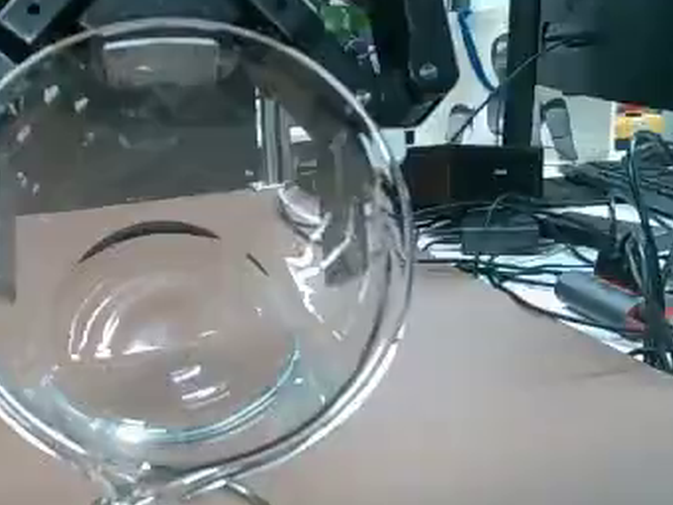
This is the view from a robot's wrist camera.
> Which would the camera see as farther away: point (515, 64) or the point at (171, 367)?
Point (515, 64)
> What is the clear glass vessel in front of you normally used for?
Holding liquids
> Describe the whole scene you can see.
A clear, round glass vessel fills the left side of the view, very close to the camera, above a plain brownish-grey surface. Behind it on the right is a messy tangle of black cables with some dark boxes. Dark mechanical-looking parts are visible at the top.
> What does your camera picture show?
It shows a close-up of a transparent glass vessel over a plain tabletop, with black cables and equipment cluttered behind it.
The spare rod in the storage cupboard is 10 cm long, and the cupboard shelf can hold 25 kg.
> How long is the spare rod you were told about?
10 cm
> Estimate depth: point (90, 248). I need it in meters. No need to be exact.
0.17m
